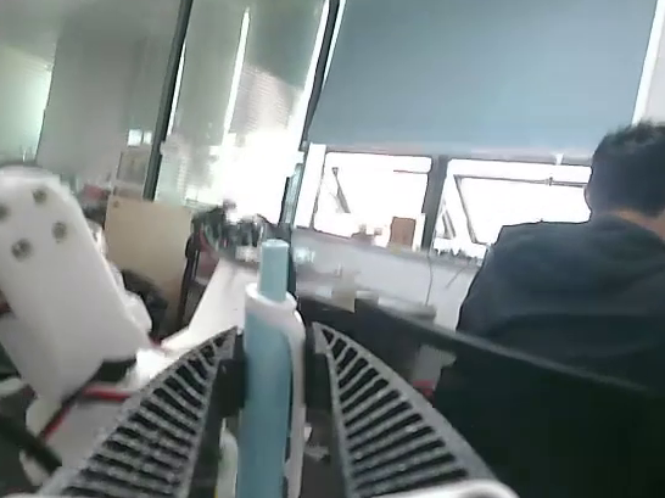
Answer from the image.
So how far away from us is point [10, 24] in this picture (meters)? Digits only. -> 2.84
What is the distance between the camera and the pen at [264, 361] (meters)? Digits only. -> 0.13
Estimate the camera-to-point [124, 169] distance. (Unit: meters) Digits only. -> 3.26
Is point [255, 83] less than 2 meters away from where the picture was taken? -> no
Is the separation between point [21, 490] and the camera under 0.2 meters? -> no
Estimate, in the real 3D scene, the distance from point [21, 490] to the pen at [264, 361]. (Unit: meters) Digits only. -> 0.47
